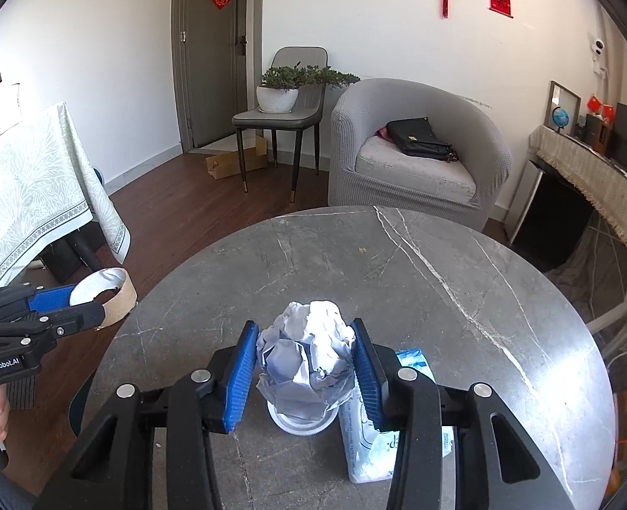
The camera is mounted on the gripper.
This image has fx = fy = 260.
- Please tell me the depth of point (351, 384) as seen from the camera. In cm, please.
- About 9.9 cm.
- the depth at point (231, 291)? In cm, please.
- About 20.1 cm.
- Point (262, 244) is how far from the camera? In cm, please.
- About 24.8 cm.
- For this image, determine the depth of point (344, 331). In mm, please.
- About 105 mm.
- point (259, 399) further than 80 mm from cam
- Yes.
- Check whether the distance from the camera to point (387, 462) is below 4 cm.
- No.
